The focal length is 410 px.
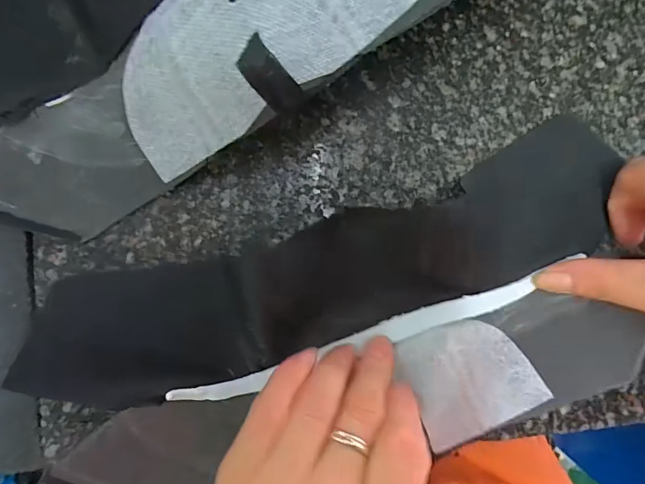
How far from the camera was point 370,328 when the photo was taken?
21.6 cm

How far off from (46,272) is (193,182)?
8.8 cm

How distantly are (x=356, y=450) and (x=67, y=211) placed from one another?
178mm

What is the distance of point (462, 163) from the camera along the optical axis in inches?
8.90

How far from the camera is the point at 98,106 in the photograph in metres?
0.195

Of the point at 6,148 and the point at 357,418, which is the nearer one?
the point at 357,418

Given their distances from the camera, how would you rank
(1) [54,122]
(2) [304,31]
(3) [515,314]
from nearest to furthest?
1. (2) [304,31]
2. (1) [54,122]
3. (3) [515,314]

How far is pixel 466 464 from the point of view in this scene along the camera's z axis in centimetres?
31.5

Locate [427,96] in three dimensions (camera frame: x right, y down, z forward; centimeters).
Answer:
(5.7, -8.0, 22.5)

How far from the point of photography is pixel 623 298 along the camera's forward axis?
197 mm

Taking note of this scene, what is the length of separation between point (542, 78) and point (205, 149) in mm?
187

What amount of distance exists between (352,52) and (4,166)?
6.86 inches

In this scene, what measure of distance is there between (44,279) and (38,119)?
80 millimetres

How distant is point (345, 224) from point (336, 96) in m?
0.075

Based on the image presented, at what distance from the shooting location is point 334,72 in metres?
0.172

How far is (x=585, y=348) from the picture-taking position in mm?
217

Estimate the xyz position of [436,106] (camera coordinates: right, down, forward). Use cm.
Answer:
(6.2, -7.4, 22.5)

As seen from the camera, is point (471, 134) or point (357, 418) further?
point (471, 134)

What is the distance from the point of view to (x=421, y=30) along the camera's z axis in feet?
0.739

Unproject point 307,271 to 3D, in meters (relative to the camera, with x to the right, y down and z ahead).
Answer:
(-0.007, 0.014, 0.201)

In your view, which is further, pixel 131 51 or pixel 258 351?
pixel 258 351

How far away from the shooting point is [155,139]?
197mm

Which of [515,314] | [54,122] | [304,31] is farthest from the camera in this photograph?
[515,314]
